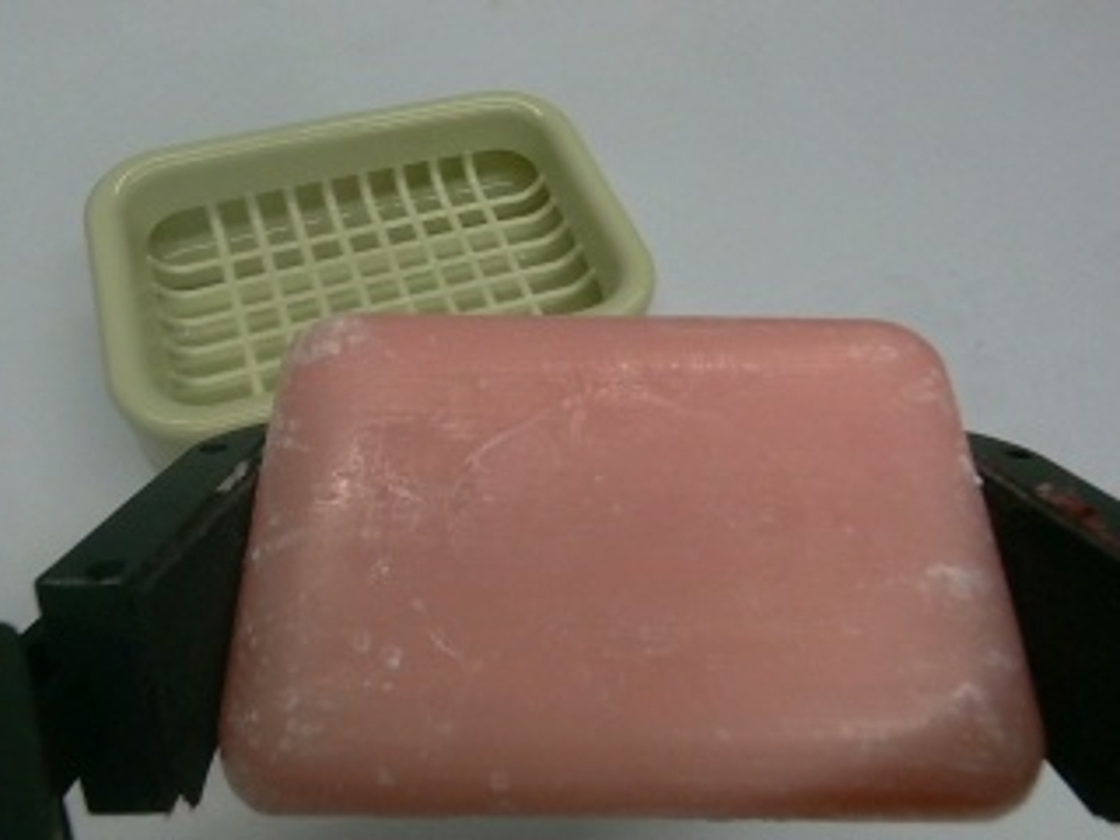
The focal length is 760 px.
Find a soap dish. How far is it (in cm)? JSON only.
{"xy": [435, 208], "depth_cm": 20.8}
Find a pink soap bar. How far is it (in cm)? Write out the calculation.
Location: (624, 596)
Edges: (246, 565), (999, 565)
Size in pixels = 999 - 246 = 753 px
Physical size ≈ 7.3 cm
Distance from the camera = focal length × physical size / size in pixels = 760 × 7.3 / 753 = 7.4 cm
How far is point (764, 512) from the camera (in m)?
0.07
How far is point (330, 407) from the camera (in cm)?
7.9
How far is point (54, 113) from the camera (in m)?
0.23
